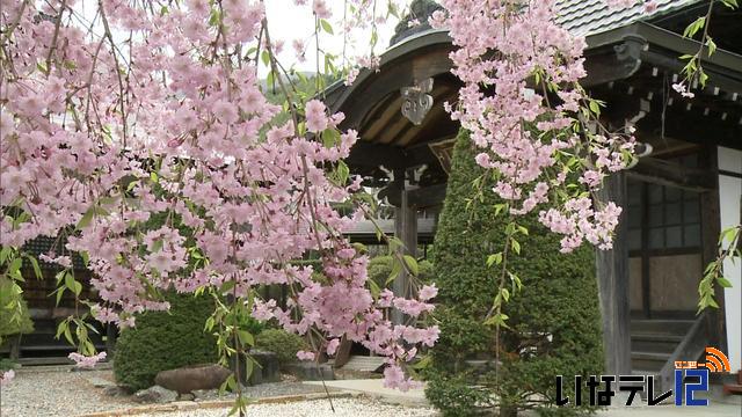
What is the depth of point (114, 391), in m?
7.45
